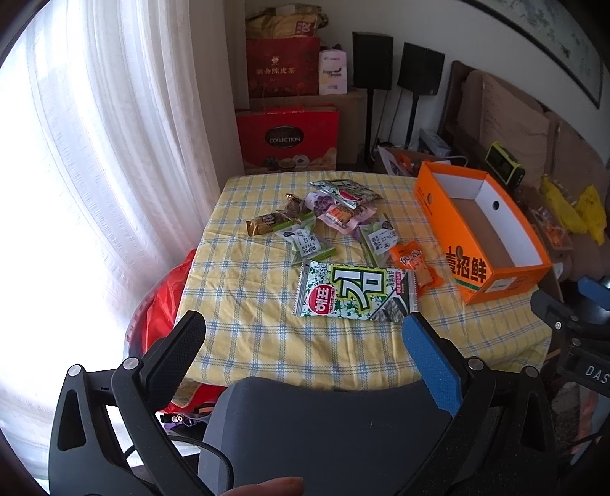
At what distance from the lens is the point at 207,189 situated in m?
0.43

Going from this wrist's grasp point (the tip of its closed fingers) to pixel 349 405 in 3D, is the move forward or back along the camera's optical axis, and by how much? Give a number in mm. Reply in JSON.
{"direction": "forward", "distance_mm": 50}

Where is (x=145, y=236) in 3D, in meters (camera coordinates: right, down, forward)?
(-0.330, -0.020, 0.415)

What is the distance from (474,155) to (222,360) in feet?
3.15

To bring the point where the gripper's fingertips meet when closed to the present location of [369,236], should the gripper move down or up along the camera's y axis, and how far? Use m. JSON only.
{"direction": "up", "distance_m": 0.048}

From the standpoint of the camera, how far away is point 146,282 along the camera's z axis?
0.45m

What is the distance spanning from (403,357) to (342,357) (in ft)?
0.23

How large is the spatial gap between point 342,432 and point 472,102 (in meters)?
1.24

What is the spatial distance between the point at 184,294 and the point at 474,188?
56.9cm

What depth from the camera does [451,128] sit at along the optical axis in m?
0.84

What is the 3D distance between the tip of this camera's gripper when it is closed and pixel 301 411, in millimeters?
127

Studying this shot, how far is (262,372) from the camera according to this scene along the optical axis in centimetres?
22.3

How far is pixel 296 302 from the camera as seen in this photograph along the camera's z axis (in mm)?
271

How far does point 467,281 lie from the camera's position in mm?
256

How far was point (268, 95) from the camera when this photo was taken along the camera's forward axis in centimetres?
63.1

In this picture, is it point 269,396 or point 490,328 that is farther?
point 490,328

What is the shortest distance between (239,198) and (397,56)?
38.68 inches

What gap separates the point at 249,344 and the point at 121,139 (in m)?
0.37

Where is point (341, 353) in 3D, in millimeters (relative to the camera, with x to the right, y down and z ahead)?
(42, 117, 236)

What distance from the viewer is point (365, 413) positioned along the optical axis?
17.2 cm

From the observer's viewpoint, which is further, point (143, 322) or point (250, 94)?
point (250, 94)

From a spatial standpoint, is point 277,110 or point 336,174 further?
point 277,110

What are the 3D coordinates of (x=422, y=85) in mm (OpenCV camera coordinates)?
(487, -654, 701)

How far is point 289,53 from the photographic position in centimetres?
53.1

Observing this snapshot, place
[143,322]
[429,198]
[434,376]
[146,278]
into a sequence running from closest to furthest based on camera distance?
1. [434,376]
2. [429,198]
3. [143,322]
4. [146,278]

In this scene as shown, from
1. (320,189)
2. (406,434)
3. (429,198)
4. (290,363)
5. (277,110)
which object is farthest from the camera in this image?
(277,110)

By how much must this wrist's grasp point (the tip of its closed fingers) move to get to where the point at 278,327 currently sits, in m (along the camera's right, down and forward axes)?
(-0.028, 0.058, 0.128)
